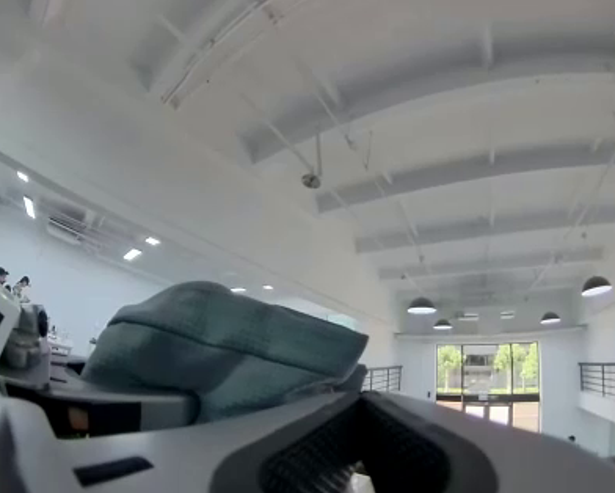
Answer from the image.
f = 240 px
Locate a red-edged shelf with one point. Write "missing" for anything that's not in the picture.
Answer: missing
At which pixel can you see the cloth, and how far away, in m? Write "missing" for anything that's not in the picture.
Answer: (212, 336), 0.16 meters
